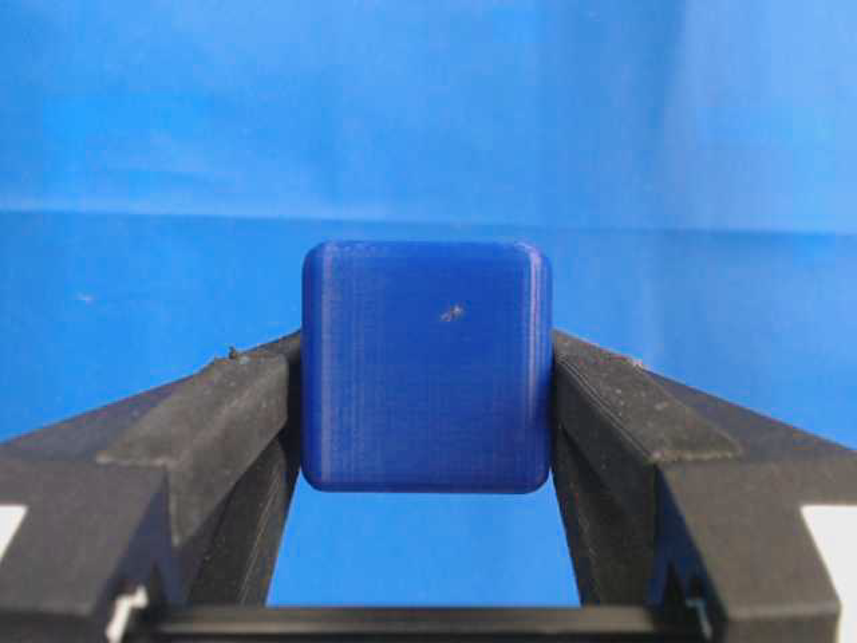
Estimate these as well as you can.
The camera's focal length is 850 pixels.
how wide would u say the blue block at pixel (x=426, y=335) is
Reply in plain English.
Measured across, the blue block at pixel (x=426, y=335) comes to 4.0 centimetres.

